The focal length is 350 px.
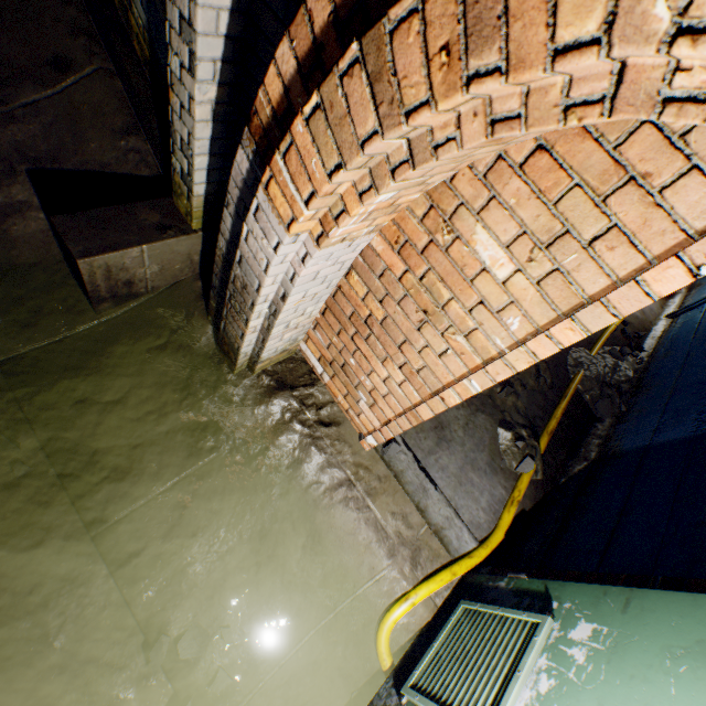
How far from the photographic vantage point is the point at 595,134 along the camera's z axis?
3.18 ft

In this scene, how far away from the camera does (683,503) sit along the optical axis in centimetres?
221

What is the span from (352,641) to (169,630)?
1076 mm

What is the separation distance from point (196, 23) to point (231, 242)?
33.2 inches

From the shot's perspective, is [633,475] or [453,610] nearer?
[453,610]

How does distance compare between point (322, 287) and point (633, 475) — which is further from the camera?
point (633, 475)

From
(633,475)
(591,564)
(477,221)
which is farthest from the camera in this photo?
(633,475)

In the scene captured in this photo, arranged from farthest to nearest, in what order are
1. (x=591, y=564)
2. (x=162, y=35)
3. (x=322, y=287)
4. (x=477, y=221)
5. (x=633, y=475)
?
(x=633, y=475) → (x=591, y=564) → (x=162, y=35) → (x=322, y=287) → (x=477, y=221)

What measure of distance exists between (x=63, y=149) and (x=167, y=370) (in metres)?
1.61

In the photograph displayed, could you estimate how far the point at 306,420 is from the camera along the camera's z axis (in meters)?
2.48

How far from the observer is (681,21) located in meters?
0.48

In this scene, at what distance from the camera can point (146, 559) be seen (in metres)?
2.08

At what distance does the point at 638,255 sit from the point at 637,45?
26.0 inches

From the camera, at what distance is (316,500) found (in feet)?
7.75

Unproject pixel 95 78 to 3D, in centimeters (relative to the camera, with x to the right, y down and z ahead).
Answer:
(-171, -182, 235)

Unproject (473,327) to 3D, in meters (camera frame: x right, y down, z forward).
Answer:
(0.52, -0.11, 1.51)

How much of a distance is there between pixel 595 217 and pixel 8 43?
11.4 feet

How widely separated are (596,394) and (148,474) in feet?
14.2

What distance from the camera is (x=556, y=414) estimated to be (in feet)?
11.5

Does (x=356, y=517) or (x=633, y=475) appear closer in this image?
(x=356, y=517)

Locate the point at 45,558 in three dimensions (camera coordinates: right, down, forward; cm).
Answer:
(-175, 117, 201)

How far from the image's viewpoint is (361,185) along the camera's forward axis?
1105 mm

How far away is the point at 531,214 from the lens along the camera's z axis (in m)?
1.17
